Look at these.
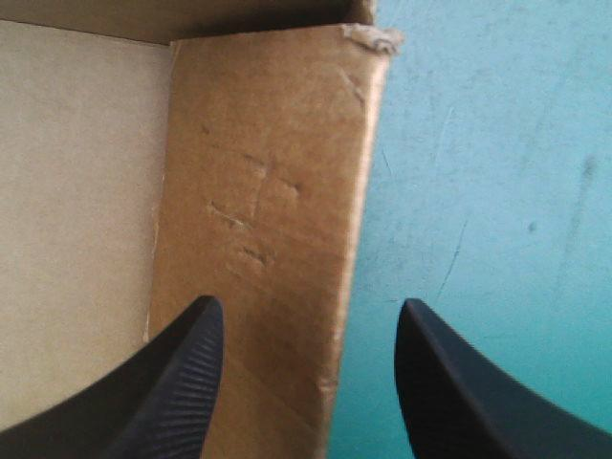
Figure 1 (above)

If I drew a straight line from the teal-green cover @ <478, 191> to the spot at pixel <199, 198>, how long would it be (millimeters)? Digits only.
129

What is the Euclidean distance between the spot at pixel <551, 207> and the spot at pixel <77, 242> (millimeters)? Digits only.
211

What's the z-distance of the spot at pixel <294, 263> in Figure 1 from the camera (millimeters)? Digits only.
116

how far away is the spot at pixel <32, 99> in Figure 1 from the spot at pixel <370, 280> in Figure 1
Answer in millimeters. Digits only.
160

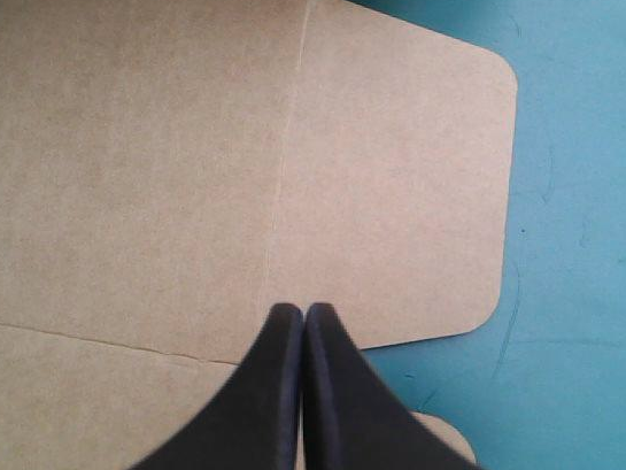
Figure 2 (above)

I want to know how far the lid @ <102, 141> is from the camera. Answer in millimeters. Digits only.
284

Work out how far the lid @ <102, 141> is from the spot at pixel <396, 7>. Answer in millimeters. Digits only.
163

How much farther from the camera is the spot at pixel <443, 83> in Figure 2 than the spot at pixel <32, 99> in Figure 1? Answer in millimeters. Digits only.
80

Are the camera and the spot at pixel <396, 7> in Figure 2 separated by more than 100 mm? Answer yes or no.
yes

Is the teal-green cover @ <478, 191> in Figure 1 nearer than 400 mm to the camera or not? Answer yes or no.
yes

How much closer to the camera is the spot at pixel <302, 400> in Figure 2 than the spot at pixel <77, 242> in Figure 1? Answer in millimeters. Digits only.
95

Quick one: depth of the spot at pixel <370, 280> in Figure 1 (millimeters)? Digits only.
217

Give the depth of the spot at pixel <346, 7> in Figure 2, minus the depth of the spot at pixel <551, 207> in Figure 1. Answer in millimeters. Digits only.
63

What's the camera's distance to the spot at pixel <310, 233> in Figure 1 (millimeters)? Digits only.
111

